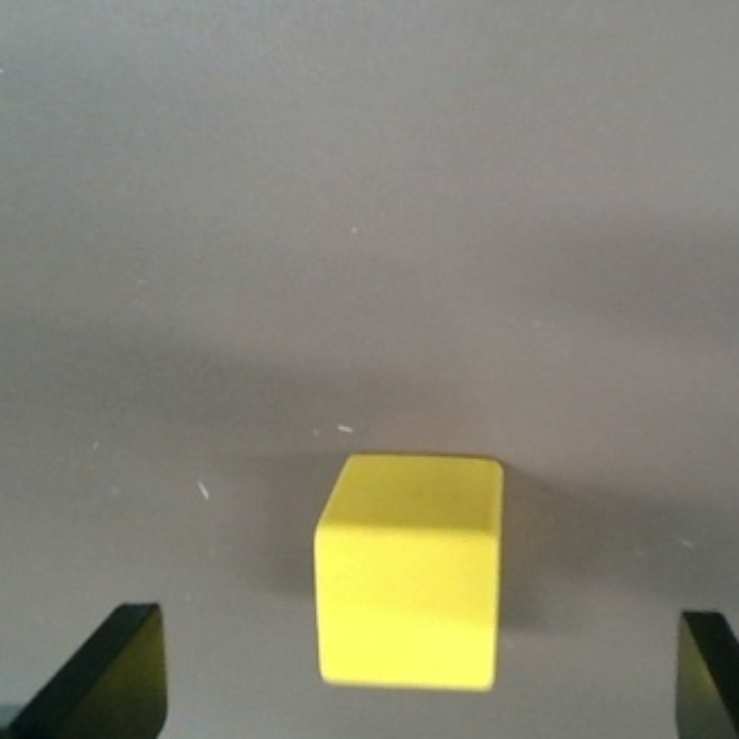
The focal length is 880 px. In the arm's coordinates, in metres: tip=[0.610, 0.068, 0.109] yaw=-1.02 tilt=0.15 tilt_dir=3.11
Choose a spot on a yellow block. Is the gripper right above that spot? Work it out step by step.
Yellow block: pixel (407, 534)
Spot straight below the gripper: (477, 419)
Gap right in the picture: about -0.015 m
Gap up in the picture: about -0.015 m
Picture right, in the arm's axes = (cos(yaw), sin(yaw)) = (cos(-1.02), sin(-1.02)) = (0.523, -0.852)
Picture up, in the arm's axes = (-sin(yaw), cos(yaw)) = (0.852, 0.523)
Move = gap right * picture right + gap up * picture up = -0.015 * (0.523, -0.852) + (-0.015) * (0.852, 0.523) = (-0.021, 0.005) m
New position = tip + move = (0.610, 0.068) + (-0.021, 0.005) = (0.589, 0.073) m
Length of the move = sqrt((-0.021)^2 + 0.005^2) = 0.022 m
Lined up (within 0.02 m)? 0.022 >= 0.02, so no
